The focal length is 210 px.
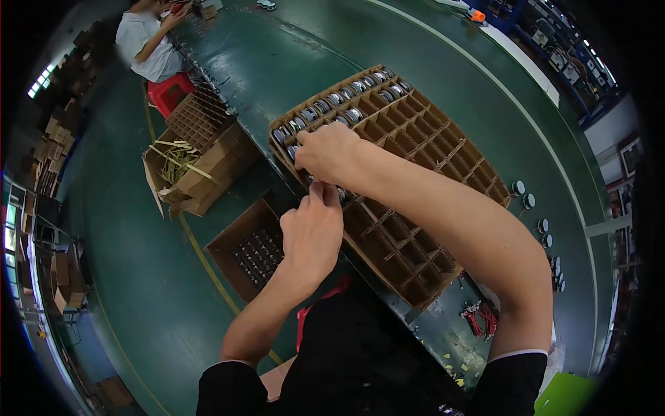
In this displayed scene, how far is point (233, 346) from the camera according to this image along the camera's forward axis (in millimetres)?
263

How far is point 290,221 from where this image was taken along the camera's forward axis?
0.917 feet

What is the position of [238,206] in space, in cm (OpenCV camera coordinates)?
(-51.5, -1.2, 118.9)

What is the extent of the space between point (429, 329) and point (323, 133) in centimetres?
44.8

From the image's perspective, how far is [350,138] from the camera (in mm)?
225

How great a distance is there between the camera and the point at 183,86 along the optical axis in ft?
3.307

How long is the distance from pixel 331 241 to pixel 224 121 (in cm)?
84.3

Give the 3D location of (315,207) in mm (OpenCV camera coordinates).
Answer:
(-13, -1, 284)

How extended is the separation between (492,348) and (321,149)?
0.317 meters

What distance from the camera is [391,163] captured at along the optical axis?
200 mm

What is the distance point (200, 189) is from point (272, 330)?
87.8 cm

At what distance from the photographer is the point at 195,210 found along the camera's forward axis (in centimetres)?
104.8

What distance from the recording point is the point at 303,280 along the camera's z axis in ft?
0.816

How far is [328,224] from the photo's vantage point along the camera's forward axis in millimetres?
273

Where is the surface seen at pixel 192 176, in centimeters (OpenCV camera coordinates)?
(-62.3, -15.2, 85.1)

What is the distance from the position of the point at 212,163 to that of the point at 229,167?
11.4cm

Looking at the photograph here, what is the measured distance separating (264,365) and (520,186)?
1395 mm

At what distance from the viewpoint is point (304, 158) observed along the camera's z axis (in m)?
0.276
